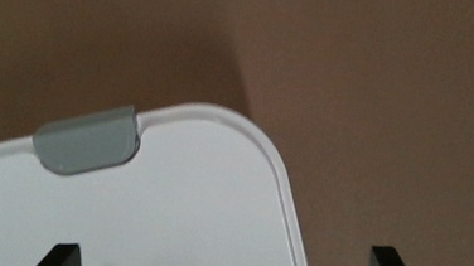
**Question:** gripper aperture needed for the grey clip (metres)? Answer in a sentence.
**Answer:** The grey clip has a width of 0.035 meters.

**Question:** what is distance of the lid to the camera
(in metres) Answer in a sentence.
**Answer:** The lid has a depth from the camera of 0.308 meters.

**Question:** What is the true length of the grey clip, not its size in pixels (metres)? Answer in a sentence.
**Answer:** The longest visible dimension of the grey clip is 0.065 meters.

